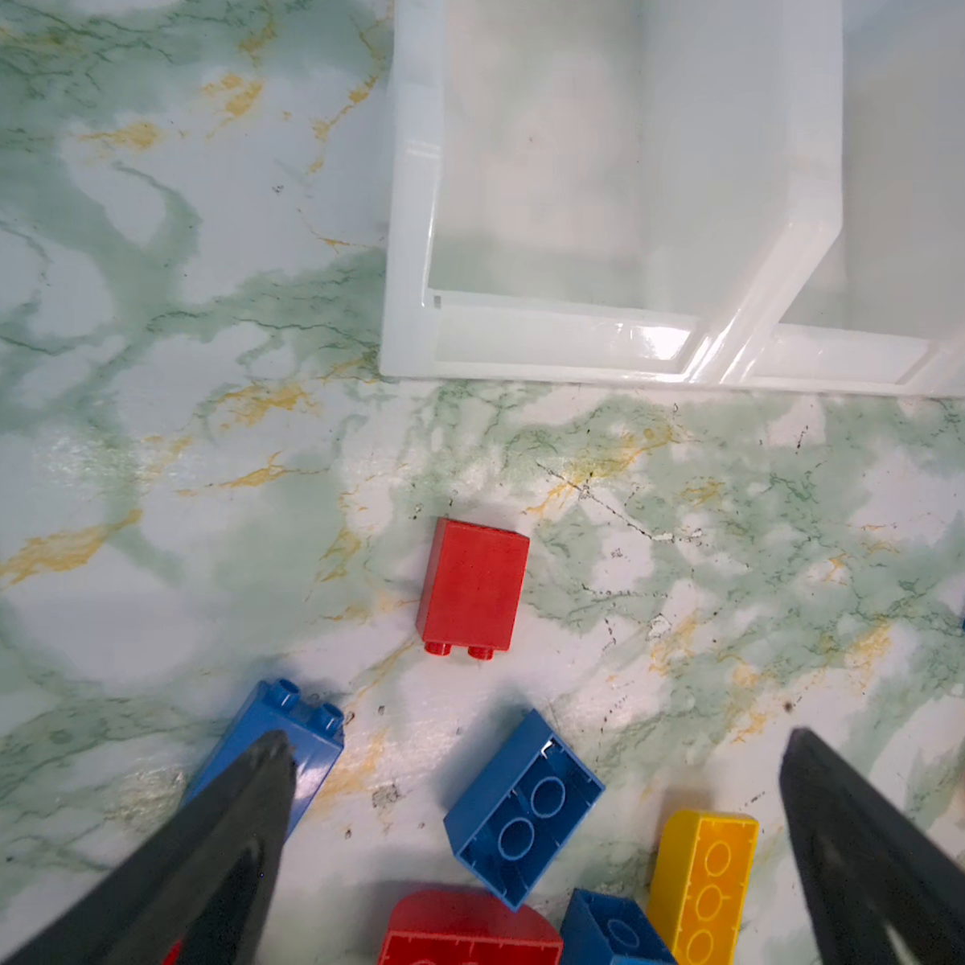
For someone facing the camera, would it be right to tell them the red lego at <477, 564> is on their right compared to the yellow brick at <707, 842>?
yes
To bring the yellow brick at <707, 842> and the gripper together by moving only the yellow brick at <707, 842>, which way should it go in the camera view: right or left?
left
